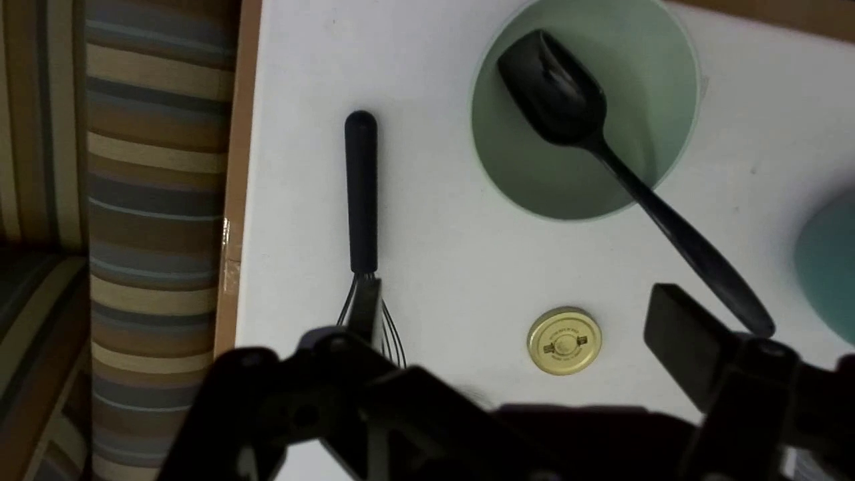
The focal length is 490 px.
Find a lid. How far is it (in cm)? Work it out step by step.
Position in the image: (565, 338)
Endpoints: (528, 341), (601, 341)
Span in the image = 601 - 528 = 73 px
Physical span ≈ 6.7 cm
Distance = focal length × physical span / span in the image = 490 × 6.7 / 73 = 45.0 cm
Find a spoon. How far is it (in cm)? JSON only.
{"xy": [556, 92], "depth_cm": 33.4}
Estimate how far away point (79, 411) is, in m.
0.510
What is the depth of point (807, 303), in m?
0.458
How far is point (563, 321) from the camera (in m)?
0.434
